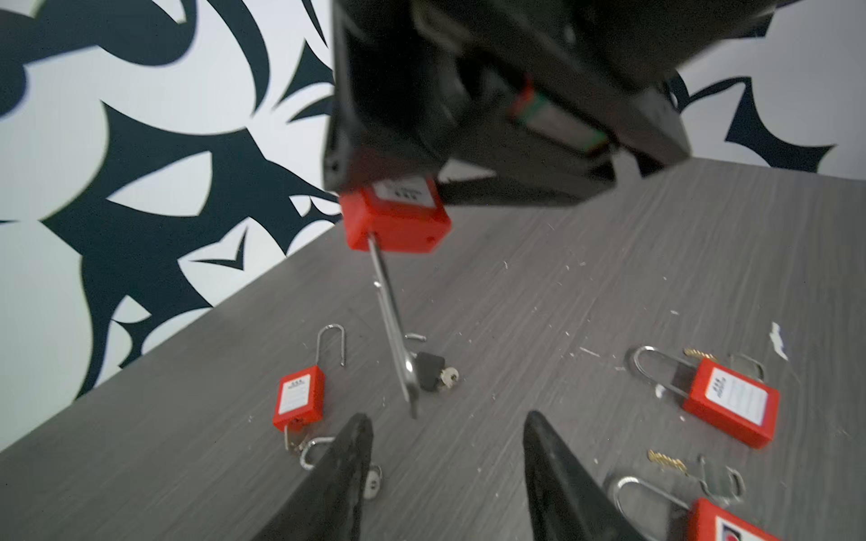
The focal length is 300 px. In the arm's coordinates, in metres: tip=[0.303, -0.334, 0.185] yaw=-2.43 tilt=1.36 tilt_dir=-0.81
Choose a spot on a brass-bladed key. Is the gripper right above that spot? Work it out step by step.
Brass-bladed key: at (698, 353)
Where the gripper would land: below the picture
Gap right in the picture ≈ 0.192 m
Gap up in the picture ≈ 0.111 m
Picture right, in the arm's axes = (cos(yaw), sin(yaw)) = (cos(-2.43), sin(-2.43)) = (-0.757, -0.653)
Picture up, in the arm's axes = (-sin(yaw), cos(yaw)) = (0.653, -0.757)
Move = gap right * picture right + gap up * picture up = 0.192 * (-0.757, -0.653) + 0.111 * (0.653, -0.757) = (-0.073, -0.209) m
New position = tip + move = (0.303, -0.334) + (-0.073, -0.209) = (0.230, -0.543) m
Length of the move = sqrt((-0.073)^2 + (-0.209)^2) = 0.221 m
Lined up (within 0.02 m)? 0.221 >= 0.02, so no
